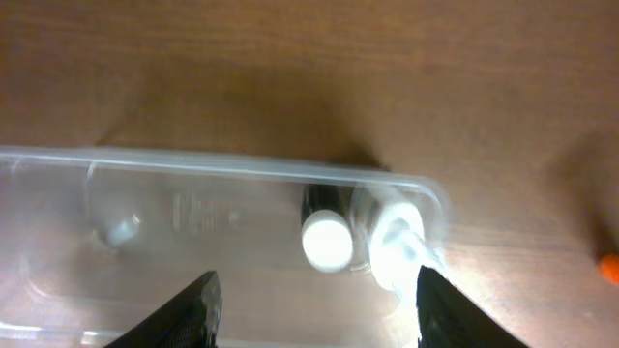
- Please determine whether the white cap at <325, 237> exceeds 0.064 m in straight-line distance from the gripper's fingertips.
= Yes.
- From the white bottle at <397, 242>, is the gripper toward the left or right edge of the image?
= left
